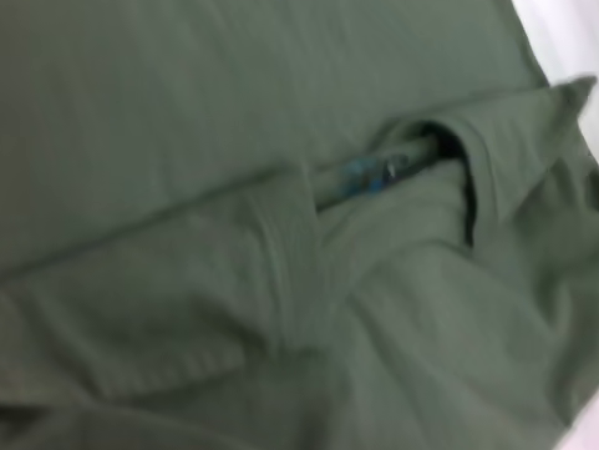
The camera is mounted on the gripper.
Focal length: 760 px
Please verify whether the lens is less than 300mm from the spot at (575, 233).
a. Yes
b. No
b.
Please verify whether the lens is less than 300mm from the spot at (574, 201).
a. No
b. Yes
a.
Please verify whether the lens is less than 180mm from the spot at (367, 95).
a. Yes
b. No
b.
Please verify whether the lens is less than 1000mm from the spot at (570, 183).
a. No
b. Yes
b.
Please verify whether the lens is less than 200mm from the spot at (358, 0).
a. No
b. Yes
a.
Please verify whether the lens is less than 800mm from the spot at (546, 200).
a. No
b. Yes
b.
